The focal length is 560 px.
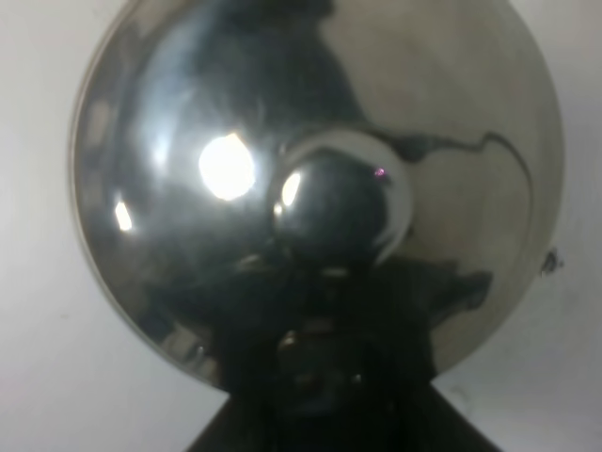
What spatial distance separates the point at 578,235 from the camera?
19.9cm

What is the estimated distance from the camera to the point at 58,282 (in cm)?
19.9

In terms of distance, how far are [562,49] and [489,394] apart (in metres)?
0.12

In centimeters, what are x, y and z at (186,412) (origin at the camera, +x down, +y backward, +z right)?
(6.4, -20.0, -3.9)

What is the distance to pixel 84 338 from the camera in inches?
7.93

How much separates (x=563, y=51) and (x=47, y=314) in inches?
7.79

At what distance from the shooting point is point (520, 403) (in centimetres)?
20.3

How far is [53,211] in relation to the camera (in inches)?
7.77

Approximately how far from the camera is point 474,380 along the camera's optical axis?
0.660ft

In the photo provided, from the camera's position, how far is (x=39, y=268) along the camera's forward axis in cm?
19.9

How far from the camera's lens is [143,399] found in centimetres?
20.4

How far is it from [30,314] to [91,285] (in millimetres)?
23

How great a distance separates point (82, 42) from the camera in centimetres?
19.2

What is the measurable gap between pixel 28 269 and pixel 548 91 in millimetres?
183

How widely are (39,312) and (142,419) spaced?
52 millimetres

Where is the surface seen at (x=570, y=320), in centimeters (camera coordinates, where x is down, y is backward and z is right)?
(3.2, -20.1, 9.5)

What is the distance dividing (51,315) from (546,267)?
0.571 ft

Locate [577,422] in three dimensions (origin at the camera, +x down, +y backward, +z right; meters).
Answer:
(0.069, -0.205, 0.100)
